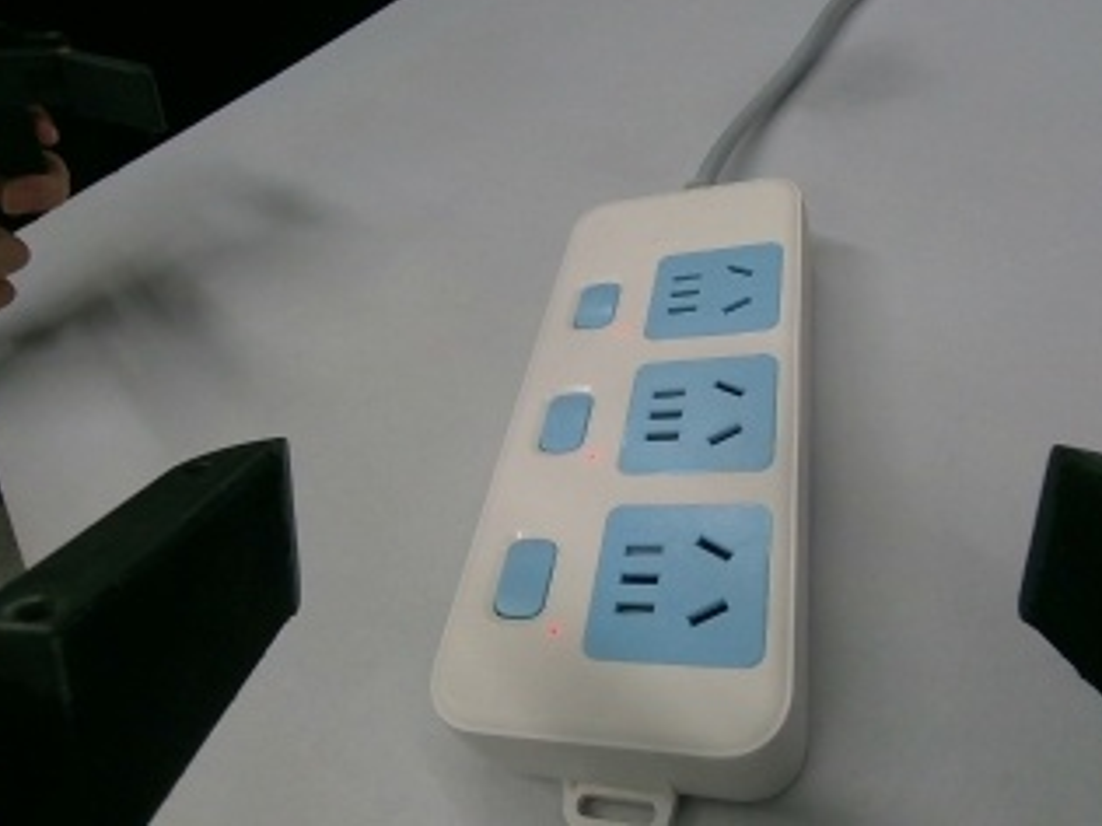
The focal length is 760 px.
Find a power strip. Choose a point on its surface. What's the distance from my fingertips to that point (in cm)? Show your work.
Where the fingertips would meet: at (639, 450), depth ≈ 11.2 cm
Power strip: at (620, 677), depth ≈ 13.8 cm
Ahead = object depth − fingertip depth = 13.8 − 11.2 = 2.6 cm
Right of the fingertips ≈ -0.1 cm
Down from the fingertips ≈ 4.3 cm
Straight-line distance = √(ahead² + right² + down²) = √(2.6² + (-0.1)² + 4.3²) = 5.0 cm
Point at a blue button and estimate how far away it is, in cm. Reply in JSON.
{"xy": [526, 572], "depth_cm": 16.0}
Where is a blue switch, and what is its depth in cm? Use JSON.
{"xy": [568, 414], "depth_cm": 18.7}
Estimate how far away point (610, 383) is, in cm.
19.0
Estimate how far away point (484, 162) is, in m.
0.35
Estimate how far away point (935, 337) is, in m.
0.20
